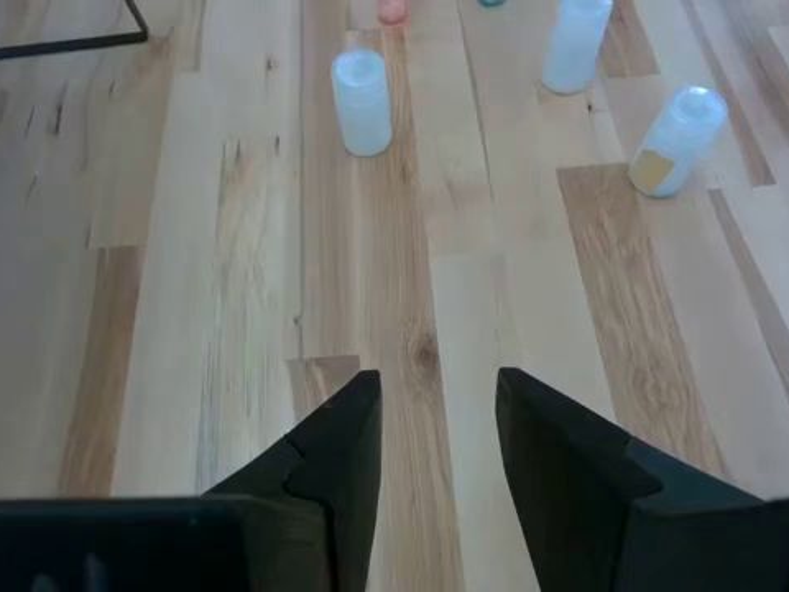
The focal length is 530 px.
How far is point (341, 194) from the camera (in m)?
0.343
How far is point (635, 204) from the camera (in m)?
0.330
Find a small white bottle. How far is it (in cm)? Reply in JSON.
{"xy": [360, 73], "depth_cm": 30.5}
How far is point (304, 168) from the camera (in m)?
0.354
